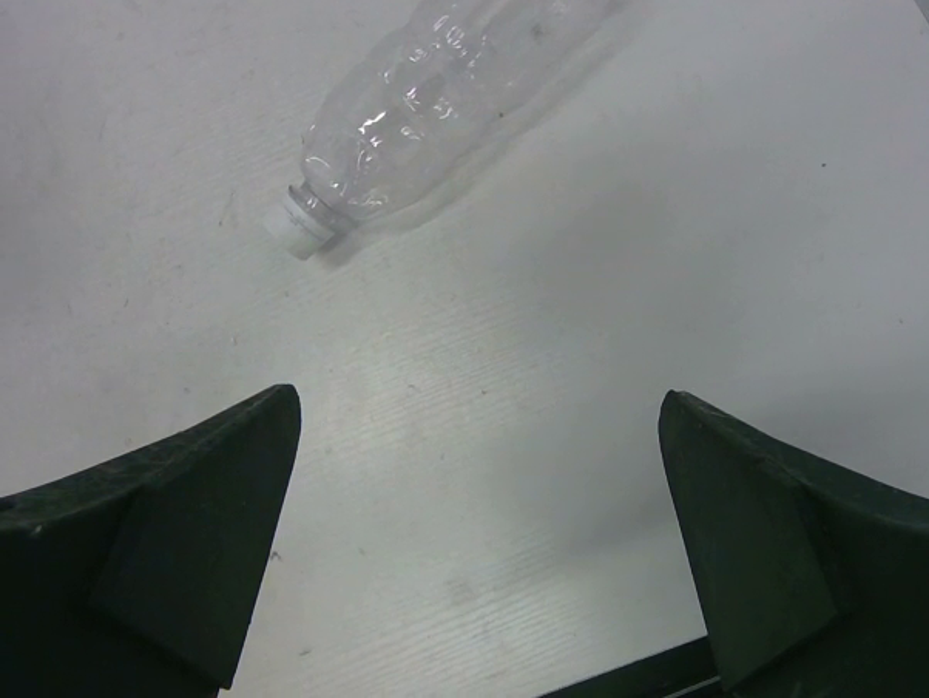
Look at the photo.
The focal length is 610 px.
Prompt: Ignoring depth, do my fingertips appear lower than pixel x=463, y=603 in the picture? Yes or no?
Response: No

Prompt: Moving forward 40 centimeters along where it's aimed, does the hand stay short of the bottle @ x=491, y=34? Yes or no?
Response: No

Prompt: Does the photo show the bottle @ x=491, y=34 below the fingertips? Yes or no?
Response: No

